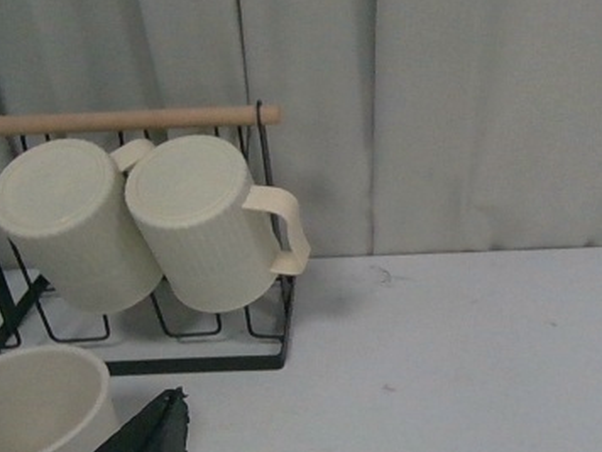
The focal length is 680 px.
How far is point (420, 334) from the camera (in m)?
0.524
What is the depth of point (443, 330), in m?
0.528
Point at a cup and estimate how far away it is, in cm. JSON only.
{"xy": [200, 212], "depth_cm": 39.0}
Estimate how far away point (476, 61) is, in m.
0.504
